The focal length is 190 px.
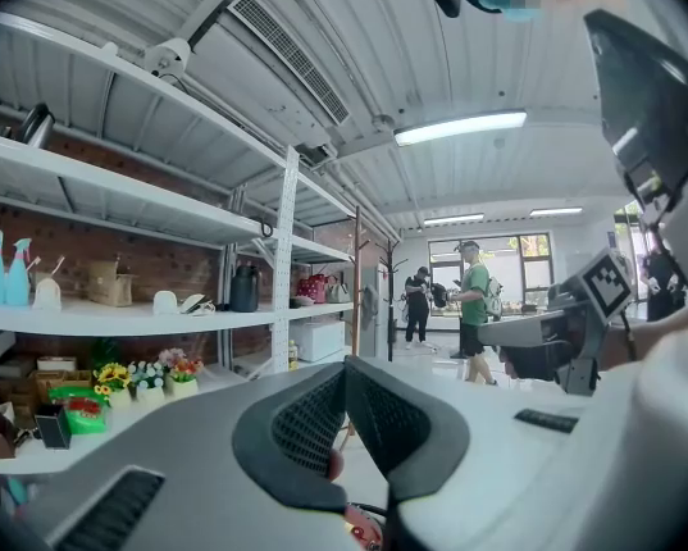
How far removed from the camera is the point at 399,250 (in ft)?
18.221

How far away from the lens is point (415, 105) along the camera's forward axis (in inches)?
56.53

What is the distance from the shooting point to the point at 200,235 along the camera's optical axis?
36.64 inches

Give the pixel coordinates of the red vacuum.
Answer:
[367, 534]

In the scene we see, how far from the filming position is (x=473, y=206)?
3777 millimetres

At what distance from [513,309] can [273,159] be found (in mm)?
6341

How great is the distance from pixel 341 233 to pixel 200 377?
2.549m

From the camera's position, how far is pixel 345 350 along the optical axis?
1.697 metres

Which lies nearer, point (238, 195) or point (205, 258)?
point (205, 258)

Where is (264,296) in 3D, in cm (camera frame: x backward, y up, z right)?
(-164.8, -19.2, -70.7)

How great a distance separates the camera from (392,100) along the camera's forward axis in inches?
55.21

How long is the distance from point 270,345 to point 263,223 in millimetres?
1248

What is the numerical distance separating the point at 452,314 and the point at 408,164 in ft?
13.844

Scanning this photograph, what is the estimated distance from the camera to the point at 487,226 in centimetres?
467.5

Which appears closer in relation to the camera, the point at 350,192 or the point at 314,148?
the point at 314,148

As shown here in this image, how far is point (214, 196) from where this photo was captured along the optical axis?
1191 mm

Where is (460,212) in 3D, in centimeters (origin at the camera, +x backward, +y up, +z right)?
(-401.9, 148.0, 274.9)

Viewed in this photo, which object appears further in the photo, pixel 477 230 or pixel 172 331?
pixel 477 230
